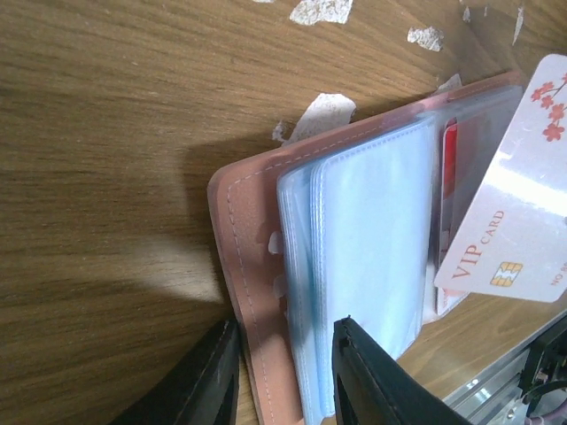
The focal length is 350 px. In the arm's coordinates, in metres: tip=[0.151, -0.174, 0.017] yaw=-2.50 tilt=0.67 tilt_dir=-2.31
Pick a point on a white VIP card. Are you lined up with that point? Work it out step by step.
White VIP card: at (508, 247)
Where the gripper would land, going straight down: (274, 331)
Gap right in the image ≈ 0.091 m
Gap up in the image ≈ 0.010 m
Image right, in the arm's axes = (cos(yaw), sin(yaw)) = (cos(-2.50), sin(-2.50)) = (-0.801, -0.598)
Image up, in the arm's axes = (-sin(yaw), cos(yaw)) = (0.598, -0.801)
Move = gap right · image right + gap up · image up = 0.091 · (-0.801, -0.598) + 0.010 · (0.598, -0.801) = (-0.067, -0.062) m
Target = tip + move = (0.151, -0.174) + (-0.067, -0.062) = (0.084, -0.236) m
Distance to move = √((-0.067)² + (-0.062)²) = 0.091 m
Lined up (within 0.02 m)? 0.091 ≥ 0.02, so no
